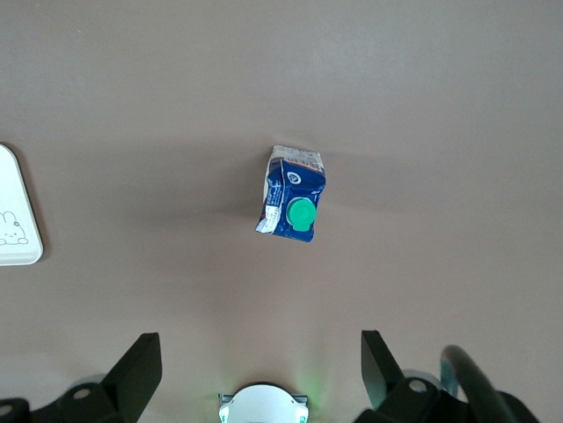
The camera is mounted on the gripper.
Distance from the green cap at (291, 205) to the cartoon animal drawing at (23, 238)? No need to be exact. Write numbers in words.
fifty-three centimetres
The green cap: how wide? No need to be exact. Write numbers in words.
three centimetres
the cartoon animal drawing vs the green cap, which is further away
the cartoon animal drawing
